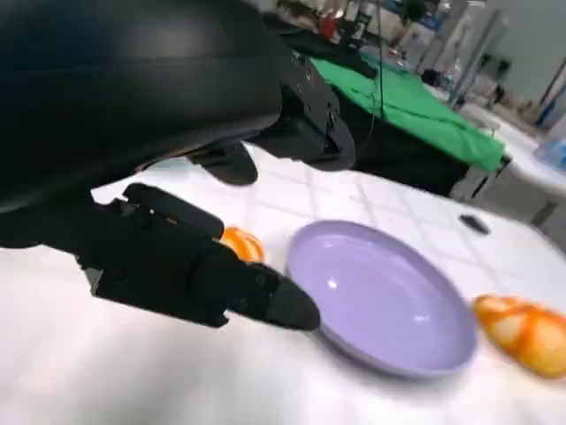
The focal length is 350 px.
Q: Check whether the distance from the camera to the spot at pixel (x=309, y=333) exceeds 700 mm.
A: No
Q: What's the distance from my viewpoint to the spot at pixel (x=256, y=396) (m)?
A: 0.232
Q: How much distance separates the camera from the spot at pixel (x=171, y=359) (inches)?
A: 9.2
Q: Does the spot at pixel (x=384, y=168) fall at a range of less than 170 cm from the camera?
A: Yes
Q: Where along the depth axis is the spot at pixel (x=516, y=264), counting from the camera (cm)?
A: 54.4
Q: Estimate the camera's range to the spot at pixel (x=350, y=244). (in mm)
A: 407
